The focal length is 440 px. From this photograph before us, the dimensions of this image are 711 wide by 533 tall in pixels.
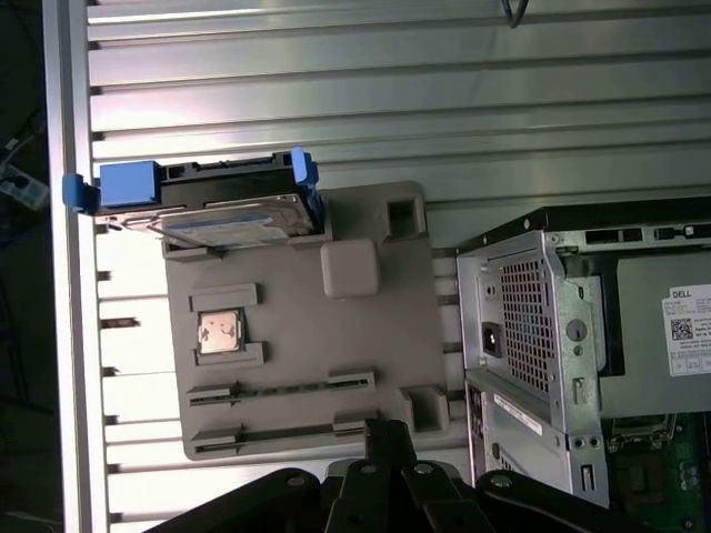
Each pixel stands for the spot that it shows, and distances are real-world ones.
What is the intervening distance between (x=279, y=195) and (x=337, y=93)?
0.647ft

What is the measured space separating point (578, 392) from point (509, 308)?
0.105 metres

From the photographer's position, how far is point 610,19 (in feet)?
1.243

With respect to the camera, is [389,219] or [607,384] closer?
[607,384]

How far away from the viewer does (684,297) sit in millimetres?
210

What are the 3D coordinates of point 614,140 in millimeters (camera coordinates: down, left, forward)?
(-114, -224, 375)

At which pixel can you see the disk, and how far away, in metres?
(228, 221), 0.250 metres

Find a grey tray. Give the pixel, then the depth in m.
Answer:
(299, 366), 0.355 m

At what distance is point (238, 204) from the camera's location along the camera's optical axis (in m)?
0.220

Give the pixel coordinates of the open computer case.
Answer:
[556,333]

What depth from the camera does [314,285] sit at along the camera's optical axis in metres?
0.358

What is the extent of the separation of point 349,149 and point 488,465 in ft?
0.875

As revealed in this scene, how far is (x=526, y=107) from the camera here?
1.230ft

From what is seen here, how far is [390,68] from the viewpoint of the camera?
0.374 m

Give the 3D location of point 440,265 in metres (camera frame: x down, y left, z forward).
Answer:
(-0.005, -0.071, 0.368)

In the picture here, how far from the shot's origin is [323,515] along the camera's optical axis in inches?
4.12

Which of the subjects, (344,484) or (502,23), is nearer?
(344,484)

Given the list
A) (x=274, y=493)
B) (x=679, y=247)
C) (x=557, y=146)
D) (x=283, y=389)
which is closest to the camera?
(x=274, y=493)

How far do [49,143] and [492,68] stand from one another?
1.249 feet

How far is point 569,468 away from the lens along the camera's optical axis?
0.191 metres
